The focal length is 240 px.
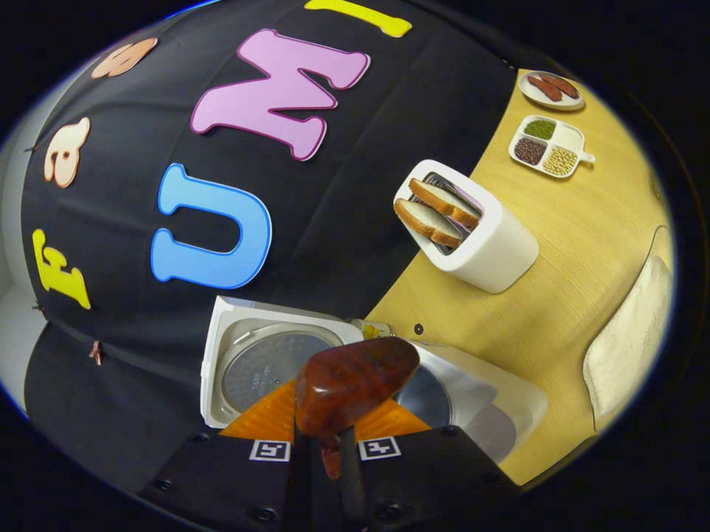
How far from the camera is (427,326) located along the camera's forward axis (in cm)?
48.6

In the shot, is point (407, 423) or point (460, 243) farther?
point (460, 243)

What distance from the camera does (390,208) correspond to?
1.859 feet

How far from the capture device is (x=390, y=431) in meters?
0.074

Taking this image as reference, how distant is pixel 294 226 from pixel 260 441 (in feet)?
1.686

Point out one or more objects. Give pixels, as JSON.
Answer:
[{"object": "pot", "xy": [430, 395]}]

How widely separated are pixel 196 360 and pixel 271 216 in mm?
545

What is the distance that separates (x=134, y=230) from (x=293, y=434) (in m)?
0.633

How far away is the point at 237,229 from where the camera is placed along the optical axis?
0.490 meters

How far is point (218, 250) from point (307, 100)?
1.447 ft

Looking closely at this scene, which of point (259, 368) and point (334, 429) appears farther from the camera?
point (259, 368)

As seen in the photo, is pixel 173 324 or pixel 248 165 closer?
pixel 248 165

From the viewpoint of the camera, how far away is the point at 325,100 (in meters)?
0.378

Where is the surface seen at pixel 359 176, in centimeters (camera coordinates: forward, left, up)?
(50.3, -1.6, 22.8)

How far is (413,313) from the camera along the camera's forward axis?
1.760 ft

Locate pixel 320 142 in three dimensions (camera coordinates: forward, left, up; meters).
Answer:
(0.435, 0.063, 0.295)

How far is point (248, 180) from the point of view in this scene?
1.433 feet

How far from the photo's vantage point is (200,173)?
15.38 inches
